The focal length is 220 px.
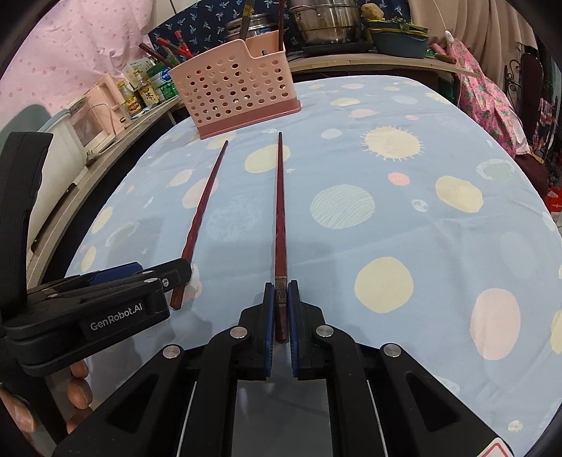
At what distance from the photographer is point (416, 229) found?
129 mm

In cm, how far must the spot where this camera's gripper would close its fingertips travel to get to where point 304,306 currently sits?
3.5

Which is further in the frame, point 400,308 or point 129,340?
point 129,340

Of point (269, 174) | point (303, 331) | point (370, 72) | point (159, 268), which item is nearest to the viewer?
point (303, 331)

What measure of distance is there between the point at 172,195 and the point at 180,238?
3.52 inches

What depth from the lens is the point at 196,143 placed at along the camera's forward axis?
33.7 cm

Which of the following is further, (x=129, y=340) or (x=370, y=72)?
(x=370, y=72)

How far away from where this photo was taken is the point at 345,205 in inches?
6.26

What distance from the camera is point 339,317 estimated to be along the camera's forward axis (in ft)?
0.365

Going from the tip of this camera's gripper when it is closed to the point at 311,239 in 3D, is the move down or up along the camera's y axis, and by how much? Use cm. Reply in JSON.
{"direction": "up", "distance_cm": 3.4}

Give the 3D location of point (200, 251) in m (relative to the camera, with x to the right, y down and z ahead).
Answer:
(-0.068, 0.012, 0.172)

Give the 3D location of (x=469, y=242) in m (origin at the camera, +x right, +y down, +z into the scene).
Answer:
(0.129, 0.004, 0.108)

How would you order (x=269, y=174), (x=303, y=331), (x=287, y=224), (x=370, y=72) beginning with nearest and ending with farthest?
(x=303, y=331)
(x=287, y=224)
(x=269, y=174)
(x=370, y=72)

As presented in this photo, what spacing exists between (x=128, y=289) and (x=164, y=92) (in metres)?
0.799

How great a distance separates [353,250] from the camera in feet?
0.440

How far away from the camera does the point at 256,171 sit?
219 mm

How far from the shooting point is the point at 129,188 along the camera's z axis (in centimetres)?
32.5

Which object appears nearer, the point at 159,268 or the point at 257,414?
the point at 257,414

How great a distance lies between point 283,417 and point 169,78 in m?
0.870

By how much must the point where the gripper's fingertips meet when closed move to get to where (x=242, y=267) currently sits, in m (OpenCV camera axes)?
(-0.029, -0.015, 0.021)

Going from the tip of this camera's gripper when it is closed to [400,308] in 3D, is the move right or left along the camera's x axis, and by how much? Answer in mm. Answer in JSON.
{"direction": "right", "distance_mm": 64}

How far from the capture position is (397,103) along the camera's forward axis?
25.5 cm

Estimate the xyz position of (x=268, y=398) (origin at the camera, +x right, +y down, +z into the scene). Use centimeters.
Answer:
(-0.8, 8.6, 9.2)

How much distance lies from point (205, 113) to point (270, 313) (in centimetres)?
34.7

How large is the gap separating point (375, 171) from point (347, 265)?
9.7 cm

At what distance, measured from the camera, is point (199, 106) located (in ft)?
0.975

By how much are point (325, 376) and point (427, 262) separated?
0.095m
